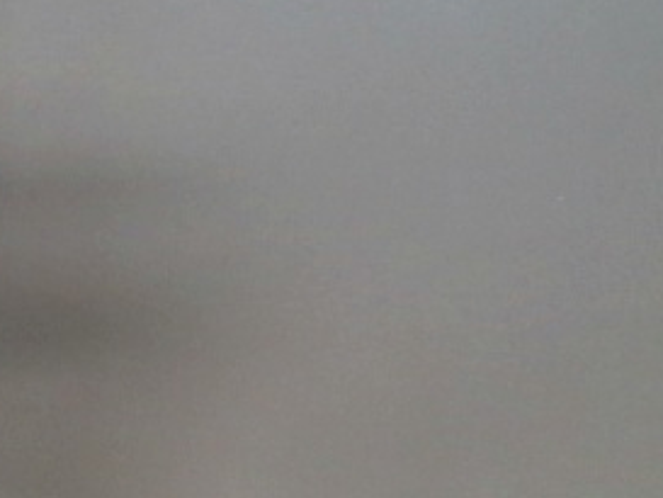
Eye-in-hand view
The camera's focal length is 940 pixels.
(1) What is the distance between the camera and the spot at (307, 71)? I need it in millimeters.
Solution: The camera is 627 millimeters from the spot at (307, 71).
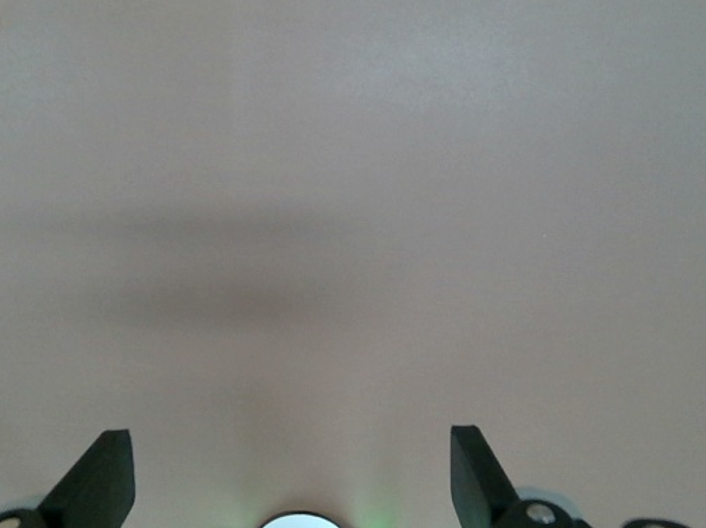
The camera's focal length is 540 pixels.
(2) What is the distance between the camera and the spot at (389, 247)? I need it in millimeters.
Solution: The camera is 651 millimeters from the spot at (389, 247).
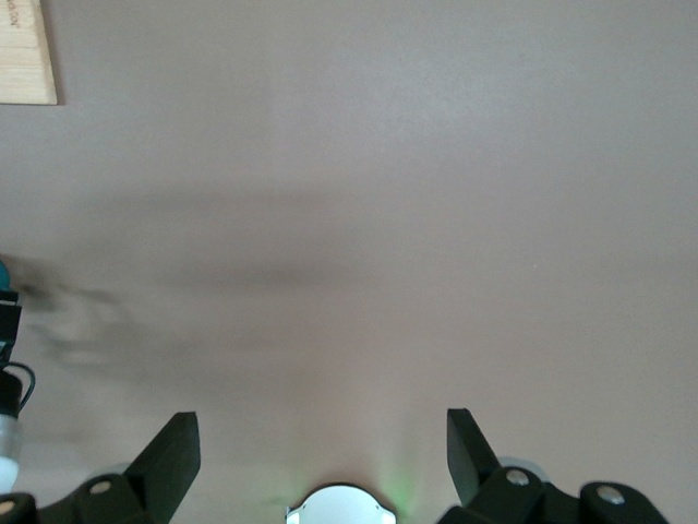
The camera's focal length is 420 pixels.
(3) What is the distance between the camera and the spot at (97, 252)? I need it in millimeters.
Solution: The camera is 611 millimeters from the spot at (97, 252).
